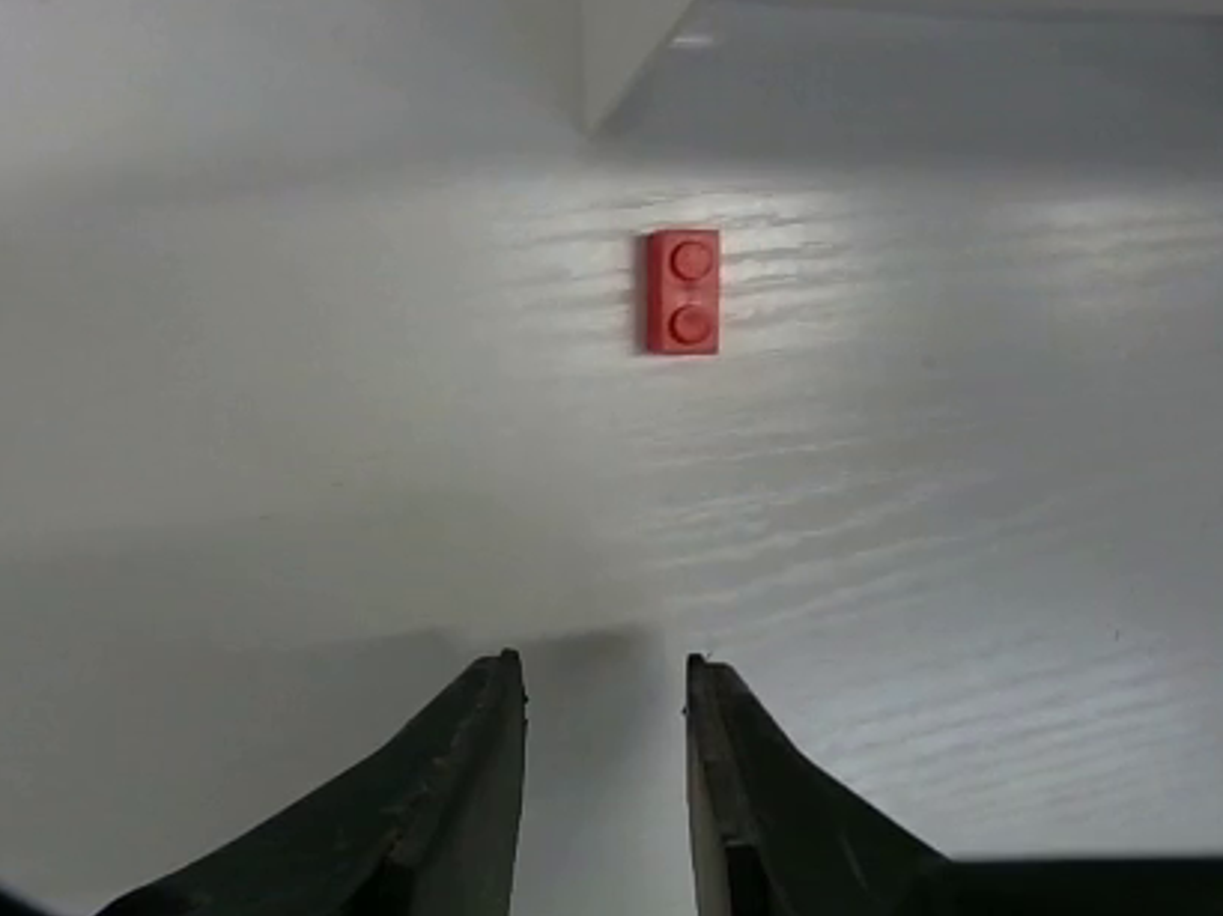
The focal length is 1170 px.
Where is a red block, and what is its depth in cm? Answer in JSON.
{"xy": [684, 258], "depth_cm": 14.8}
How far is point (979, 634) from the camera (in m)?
0.17
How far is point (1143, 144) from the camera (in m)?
0.17
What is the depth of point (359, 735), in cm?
16.0
